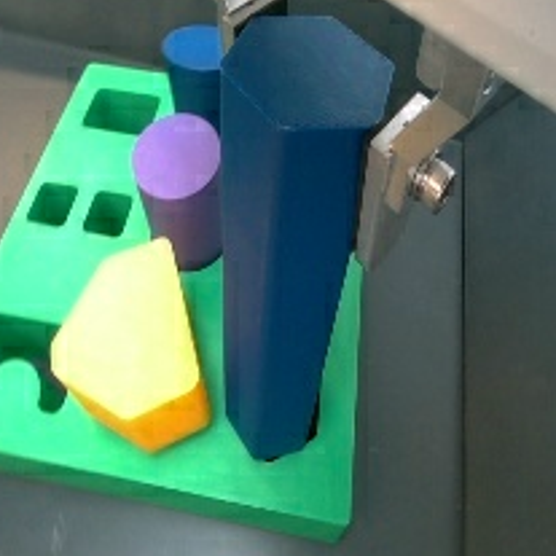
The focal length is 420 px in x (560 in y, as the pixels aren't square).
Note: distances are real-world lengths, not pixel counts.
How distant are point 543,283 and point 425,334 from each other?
80mm

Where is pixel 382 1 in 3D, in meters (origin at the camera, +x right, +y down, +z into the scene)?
(0.087, -0.172, 0.336)

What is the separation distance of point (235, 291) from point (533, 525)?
0.607 feet

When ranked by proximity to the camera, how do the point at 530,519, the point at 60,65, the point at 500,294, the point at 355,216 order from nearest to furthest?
the point at 355,216 < the point at 530,519 < the point at 500,294 < the point at 60,65

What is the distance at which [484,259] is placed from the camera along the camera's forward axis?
30.5 centimetres

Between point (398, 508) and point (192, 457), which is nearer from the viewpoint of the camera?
point (192, 457)

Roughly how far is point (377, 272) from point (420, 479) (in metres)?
0.12

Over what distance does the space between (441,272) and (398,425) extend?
4.00 inches

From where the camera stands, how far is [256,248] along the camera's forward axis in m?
0.14

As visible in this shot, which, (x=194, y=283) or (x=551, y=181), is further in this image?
(x=551, y=181)

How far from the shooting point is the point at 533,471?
22.6 centimetres

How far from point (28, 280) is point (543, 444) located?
0.31 meters

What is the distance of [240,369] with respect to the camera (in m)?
0.19

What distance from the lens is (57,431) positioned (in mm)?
225

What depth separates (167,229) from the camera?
0.794 feet

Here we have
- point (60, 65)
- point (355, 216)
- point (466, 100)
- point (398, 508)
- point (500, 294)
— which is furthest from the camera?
point (60, 65)

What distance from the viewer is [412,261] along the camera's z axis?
0.33 metres

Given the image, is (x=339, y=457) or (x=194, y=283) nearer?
(x=339, y=457)

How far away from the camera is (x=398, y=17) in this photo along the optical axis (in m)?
0.34

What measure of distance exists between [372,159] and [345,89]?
0.02m

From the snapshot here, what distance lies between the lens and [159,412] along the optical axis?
0.604 ft

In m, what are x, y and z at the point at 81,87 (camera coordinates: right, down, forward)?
(-0.156, -0.114, 0.336)

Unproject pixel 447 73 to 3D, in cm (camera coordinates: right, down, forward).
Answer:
(4.1, -3.7, 9.8)
